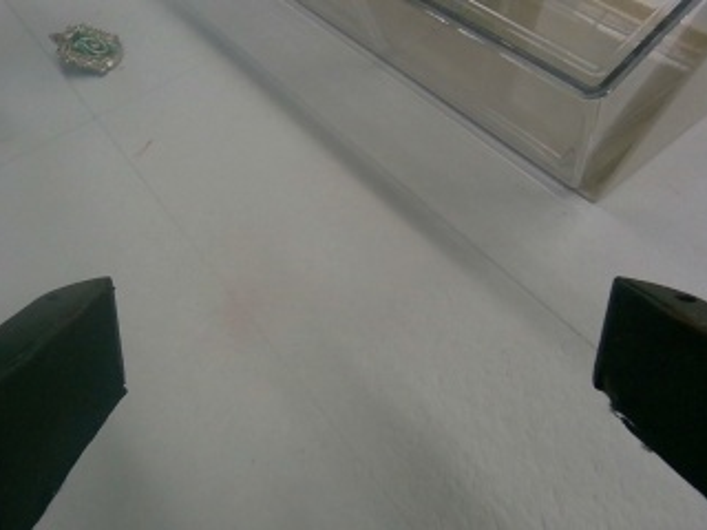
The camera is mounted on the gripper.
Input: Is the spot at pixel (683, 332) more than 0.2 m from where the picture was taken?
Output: no
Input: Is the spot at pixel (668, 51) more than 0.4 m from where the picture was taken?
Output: no
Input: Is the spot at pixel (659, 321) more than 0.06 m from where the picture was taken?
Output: yes
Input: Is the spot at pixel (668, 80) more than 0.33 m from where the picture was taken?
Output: no
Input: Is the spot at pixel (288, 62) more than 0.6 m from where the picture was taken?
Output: no
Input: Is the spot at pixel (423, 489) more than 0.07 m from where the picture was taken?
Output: yes
